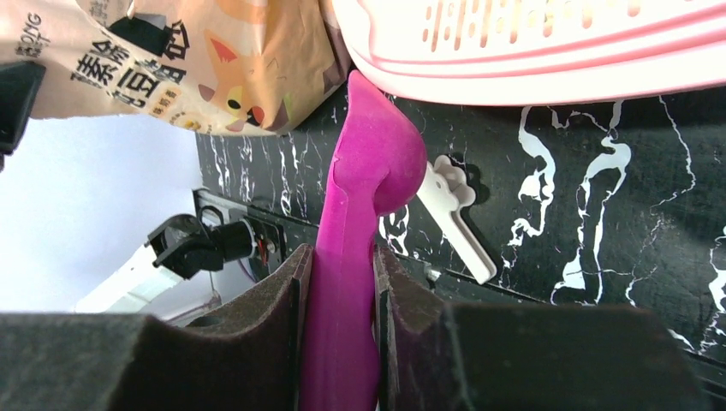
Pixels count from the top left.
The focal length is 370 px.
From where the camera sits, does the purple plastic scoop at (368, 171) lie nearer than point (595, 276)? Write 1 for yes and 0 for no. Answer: 1
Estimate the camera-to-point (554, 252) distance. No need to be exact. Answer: ~0.24 meters
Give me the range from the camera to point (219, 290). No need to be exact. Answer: ~0.87 meters
